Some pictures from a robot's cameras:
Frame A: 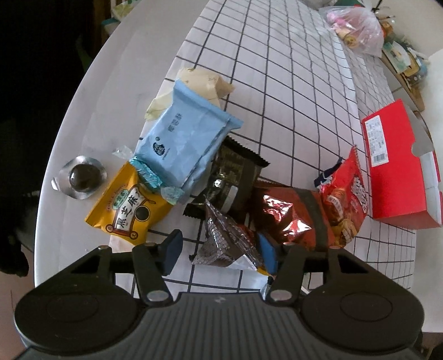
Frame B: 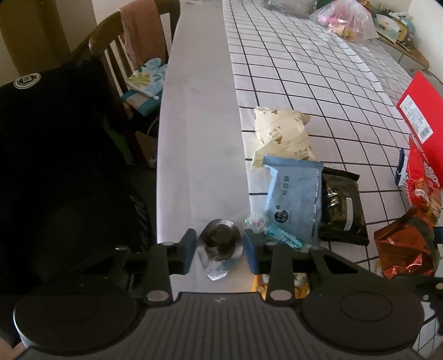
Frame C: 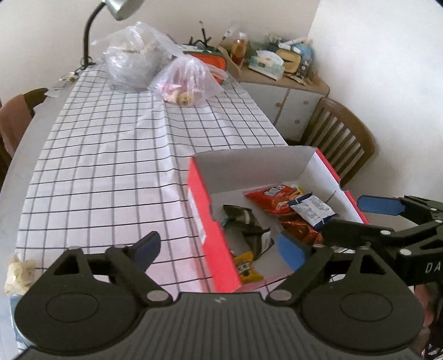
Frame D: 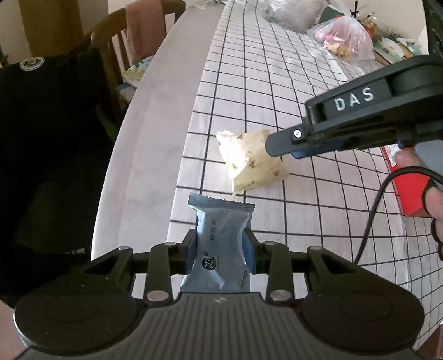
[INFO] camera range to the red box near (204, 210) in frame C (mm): 292
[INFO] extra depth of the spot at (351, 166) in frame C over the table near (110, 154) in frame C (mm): 475
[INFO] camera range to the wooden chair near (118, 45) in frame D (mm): 520
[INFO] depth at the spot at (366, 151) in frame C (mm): 795
